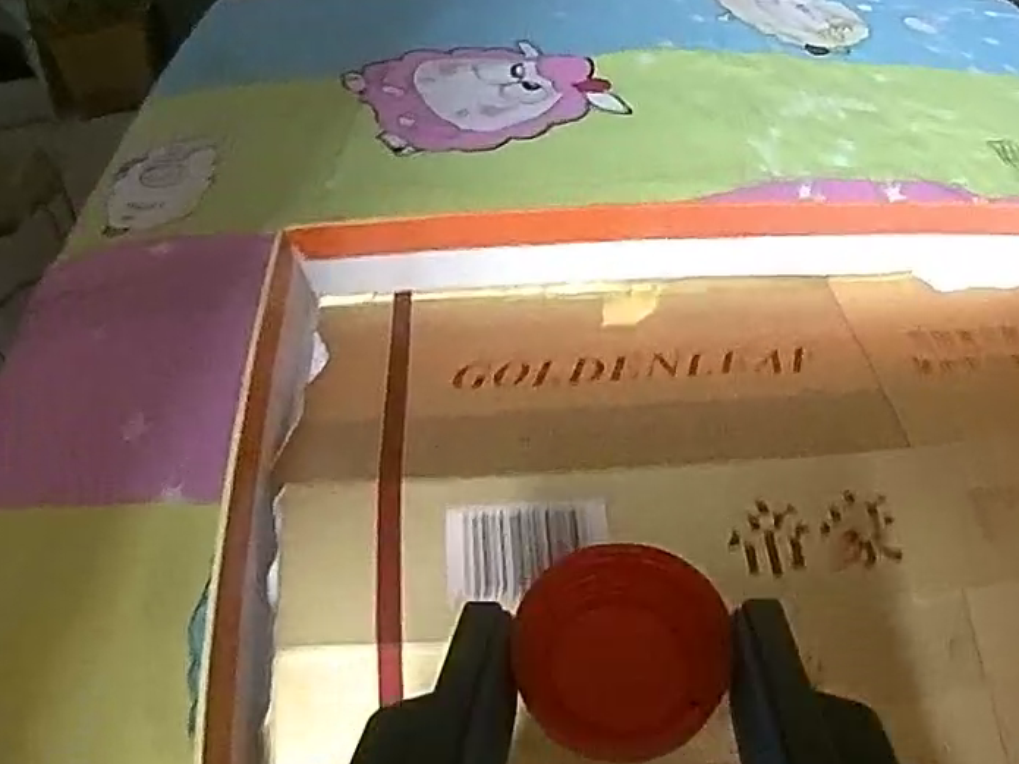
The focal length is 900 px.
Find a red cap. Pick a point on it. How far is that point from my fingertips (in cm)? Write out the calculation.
Where the fingertips would meet: at (624, 629), depth ~ 13.1 cm
Red cap: at (623, 643), depth ~ 11.6 cm
Forward = object depth - fingertip depth = 11.6 - 13.1 = -1.5 cm
Right of the fingertips ~ 0.0 cm
Down from the fingertips ~ -0.2 cm
Total distance = sqrt(forward**2 + right**2 + down**2) = sqrt((-1.5)**2 + 0.0**2 + (-0.2)**2) = 1.5 cm
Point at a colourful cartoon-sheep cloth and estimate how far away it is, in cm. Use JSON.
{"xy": [46, 684], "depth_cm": 19.3}
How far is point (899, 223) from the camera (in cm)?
30.3
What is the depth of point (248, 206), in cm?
33.5
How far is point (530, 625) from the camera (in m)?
0.117
